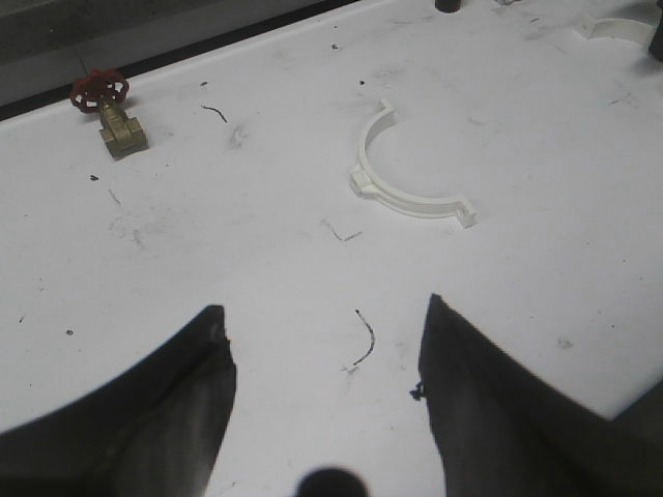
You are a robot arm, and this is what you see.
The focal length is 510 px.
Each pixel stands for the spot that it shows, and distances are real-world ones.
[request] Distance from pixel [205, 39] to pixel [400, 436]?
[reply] 438 mm.
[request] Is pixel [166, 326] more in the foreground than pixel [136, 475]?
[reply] No.
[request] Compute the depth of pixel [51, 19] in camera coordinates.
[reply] 441 mm.
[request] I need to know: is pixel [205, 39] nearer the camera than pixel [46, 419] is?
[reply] No.
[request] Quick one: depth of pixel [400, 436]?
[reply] 326 mm.
